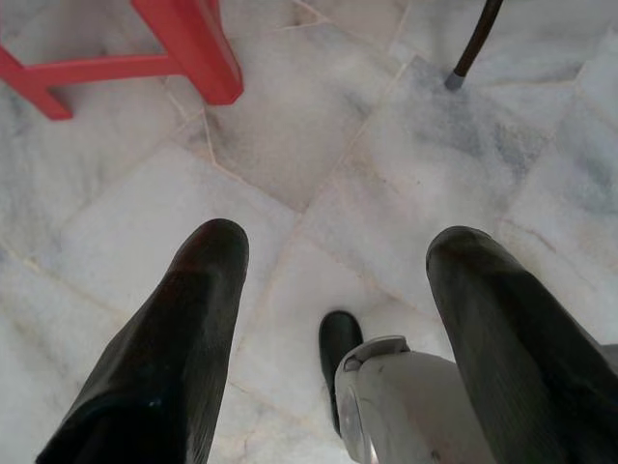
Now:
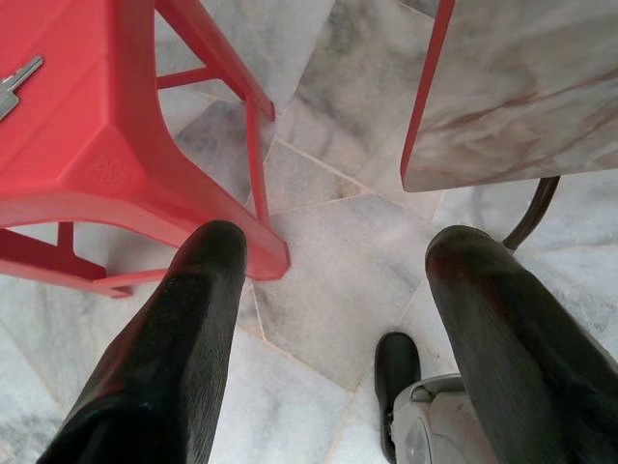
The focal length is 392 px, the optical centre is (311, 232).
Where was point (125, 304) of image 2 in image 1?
[65, 126]
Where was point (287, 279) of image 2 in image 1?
[239, 104]
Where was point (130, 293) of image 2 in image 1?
[71, 114]
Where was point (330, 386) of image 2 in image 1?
[279, 207]
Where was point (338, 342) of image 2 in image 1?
[288, 166]
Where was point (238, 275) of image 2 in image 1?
on the gripper
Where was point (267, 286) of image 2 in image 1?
[219, 110]
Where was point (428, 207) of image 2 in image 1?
[383, 38]
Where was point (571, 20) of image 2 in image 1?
out of view
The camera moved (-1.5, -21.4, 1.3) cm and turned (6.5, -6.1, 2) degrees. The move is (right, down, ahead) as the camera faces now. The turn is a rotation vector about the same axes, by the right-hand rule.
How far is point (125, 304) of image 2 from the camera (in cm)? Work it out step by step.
In image 1: (65, 126)
Lens distortion: small
Corrected for the turn = (65, 126) rotated by (-6.5, 6.1, -2) degrees = (122, 184)
Shift in y = 184 - 304 = -120 px
Pixels from centre = 184 - 232 = -48 px
Depth = (focal length * move down - pixels from centre * move ahead) / shift = (392 * (-21.4) - (-48) * 1.3) / (-120) = (-8388.8 - (-62.4)) / (-120) = -8326.4 / (-120) = 69.4 cm
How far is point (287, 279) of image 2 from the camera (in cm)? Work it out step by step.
In image 1: (239, 104)
Lens distortion: small
Corrected for the turn = (239, 104) rotated by (-6.5, 6.1, -2) degrees = (280, 155)
Shift in y = 155 - 279 = -124 px
Pixels from centre = 155 - 232 = -77 px
Depth = (focal length * move down - pixels from centre * move ahead) / shift = (392 * (-21.4) - (-77) * 1.3) / (-124) = (-8388.8 - (-100.1)) / (-124) = -8288.7 / (-124) = 66.8 cm
